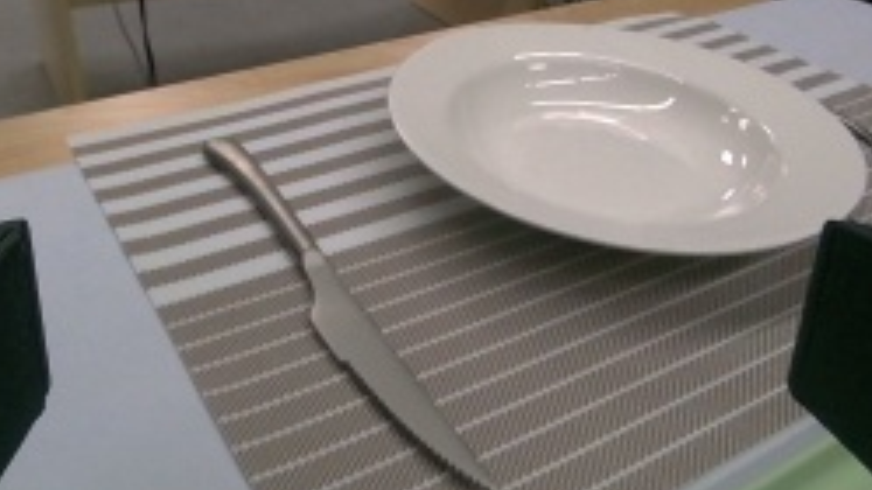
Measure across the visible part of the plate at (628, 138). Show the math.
Real span ≈ 20.4 cm
Edge pixels: (392, 100), (861, 179)
Span in pixels = √((861 - 392)² + (179 - 100)²) = 476 px
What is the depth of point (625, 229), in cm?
29.4
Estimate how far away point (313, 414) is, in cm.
25.6
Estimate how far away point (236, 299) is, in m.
0.300
